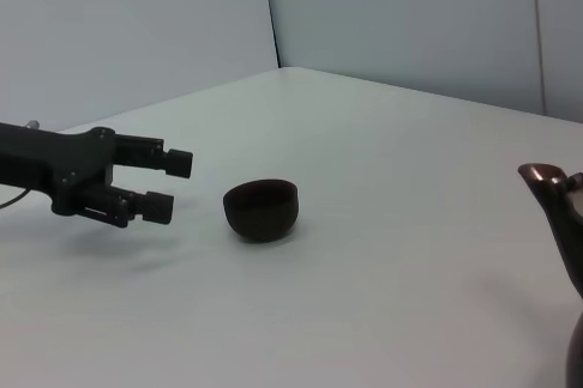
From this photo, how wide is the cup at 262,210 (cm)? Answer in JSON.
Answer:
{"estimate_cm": 4.9}
